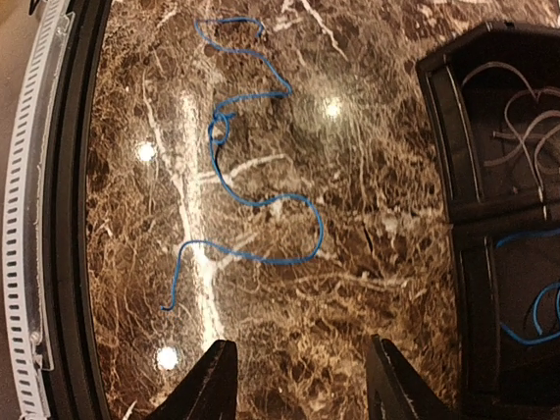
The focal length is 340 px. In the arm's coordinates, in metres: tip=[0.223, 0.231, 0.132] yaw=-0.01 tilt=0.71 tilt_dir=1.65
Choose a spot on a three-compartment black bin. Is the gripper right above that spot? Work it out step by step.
Three-compartment black bin: at (552, 380)
Where the gripper would land: (317, 311)
Gap right in the image ~ 0.156 m
Gap up in the image ~ -0.057 m
Image right, in the arm's axes = (cos(yaw), sin(yaw)) = (cos(-0.01), sin(-0.01)) = (1.000, -0.010)
Image up, in the arm's axes = (-sin(yaw), cos(yaw)) = (0.010, 1.000)
Move = gap right * image right + gap up * image up = 0.156 * (1.000, -0.010) + (-0.057) * (0.010, 1.000) = (0.155, -0.059) m
New position = tip + move = (0.223, 0.231) + (0.155, -0.059) = (0.378, 0.172) m
Length of the move = sqrt(0.155**2 + (-0.059)**2) = 0.166 m
Lined up (within 0.02 m)? 0.166 >= 0.02, so no
